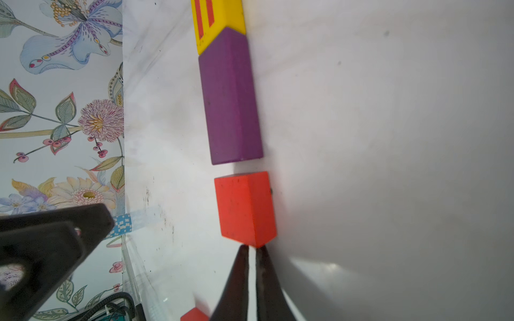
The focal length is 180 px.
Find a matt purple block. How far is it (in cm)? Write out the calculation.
Pixel: (225, 66)
Opposite edges: (220, 33), (237, 161)
Apparent size = √((237 - 220)² + (161 - 33)²) = 129 px
Real size ≈ 5.6 cm
Distance from the camera = focal length · real size / apparent size = 180 · 5.6 / 129 = 7.8 cm
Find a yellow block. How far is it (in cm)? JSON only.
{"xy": [220, 14], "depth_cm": 8.3}
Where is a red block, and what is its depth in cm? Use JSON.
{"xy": [243, 191], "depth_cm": 7.9}
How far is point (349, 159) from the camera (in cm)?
6.0
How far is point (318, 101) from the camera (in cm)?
6.6
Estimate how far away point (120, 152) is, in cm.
43.5
